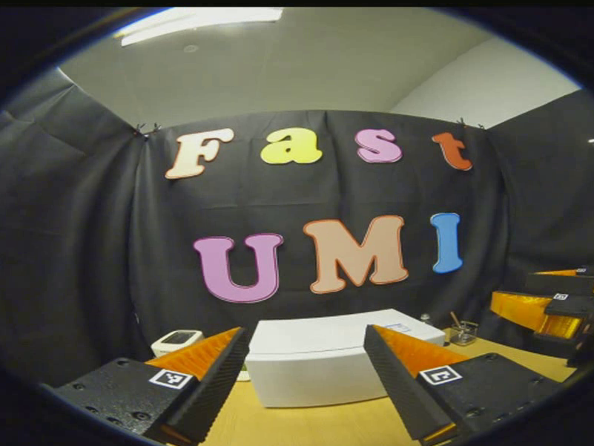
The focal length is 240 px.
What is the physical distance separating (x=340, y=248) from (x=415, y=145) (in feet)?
1.617

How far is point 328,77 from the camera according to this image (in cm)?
128.9

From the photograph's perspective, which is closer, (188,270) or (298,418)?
(298,418)

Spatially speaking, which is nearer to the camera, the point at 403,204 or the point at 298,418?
the point at 298,418

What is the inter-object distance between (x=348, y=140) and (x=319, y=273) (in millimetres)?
478

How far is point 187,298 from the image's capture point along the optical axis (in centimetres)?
64.3

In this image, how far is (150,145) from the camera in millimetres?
702

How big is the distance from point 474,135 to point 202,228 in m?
1.124

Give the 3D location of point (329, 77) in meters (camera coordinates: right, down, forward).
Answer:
(0.206, -1.104, 1.289)

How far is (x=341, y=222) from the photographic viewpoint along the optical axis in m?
0.673

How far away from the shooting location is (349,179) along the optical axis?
0.693 metres

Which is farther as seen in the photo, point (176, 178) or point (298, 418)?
point (176, 178)

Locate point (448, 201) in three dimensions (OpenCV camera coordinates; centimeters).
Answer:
(51.5, -9.3, 69.1)

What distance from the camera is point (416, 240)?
2.195 feet

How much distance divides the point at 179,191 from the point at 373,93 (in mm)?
1488

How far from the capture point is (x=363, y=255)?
655 mm

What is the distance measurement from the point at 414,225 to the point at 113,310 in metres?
1.047

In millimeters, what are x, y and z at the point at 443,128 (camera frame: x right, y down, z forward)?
(569, -437, 732)

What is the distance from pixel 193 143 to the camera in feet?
2.311

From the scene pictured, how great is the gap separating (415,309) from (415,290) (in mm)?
72

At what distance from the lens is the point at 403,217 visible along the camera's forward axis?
67.7cm
